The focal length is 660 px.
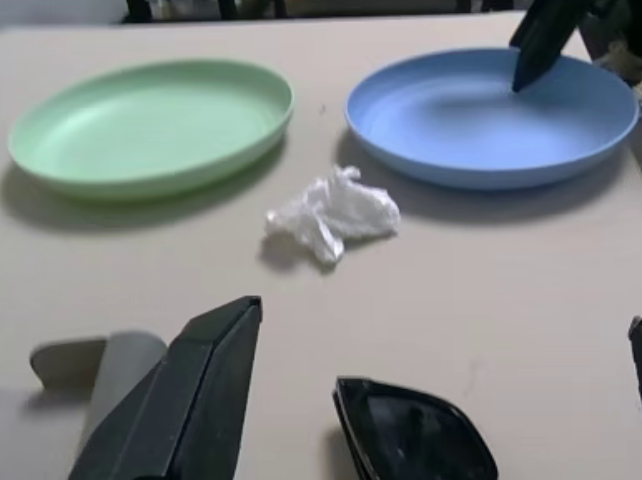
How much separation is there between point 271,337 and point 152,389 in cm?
22.1

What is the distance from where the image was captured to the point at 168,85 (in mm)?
535

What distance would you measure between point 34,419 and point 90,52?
0.459 m

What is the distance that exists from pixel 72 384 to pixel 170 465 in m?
0.230

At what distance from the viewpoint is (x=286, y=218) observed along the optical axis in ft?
1.200

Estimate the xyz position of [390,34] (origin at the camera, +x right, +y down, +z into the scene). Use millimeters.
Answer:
(64, -188, 616)

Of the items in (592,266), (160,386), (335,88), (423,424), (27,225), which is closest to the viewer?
(160,386)

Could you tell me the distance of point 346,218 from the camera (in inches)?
14.37

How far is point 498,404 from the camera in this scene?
262 millimetres

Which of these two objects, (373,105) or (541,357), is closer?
(541,357)

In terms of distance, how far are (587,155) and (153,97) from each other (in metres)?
0.329

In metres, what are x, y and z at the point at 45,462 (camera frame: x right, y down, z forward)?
(-0.107, 0.087, 0.259)

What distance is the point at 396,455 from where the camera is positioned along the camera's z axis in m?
0.223

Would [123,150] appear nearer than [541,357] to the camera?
No

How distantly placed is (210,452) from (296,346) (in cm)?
21.3

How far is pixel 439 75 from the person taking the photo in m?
0.506

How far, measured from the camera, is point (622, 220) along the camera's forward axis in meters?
0.346

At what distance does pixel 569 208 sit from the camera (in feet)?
1.186

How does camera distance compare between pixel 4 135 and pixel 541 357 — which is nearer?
pixel 541 357

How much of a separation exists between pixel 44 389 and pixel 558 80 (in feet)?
1.271

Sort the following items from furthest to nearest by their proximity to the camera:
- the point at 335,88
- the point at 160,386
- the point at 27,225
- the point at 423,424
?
the point at 335,88, the point at 27,225, the point at 423,424, the point at 160,386

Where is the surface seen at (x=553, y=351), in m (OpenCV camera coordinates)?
(0.103, 0.049, 0.280)

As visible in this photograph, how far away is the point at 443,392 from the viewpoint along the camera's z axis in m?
0.272
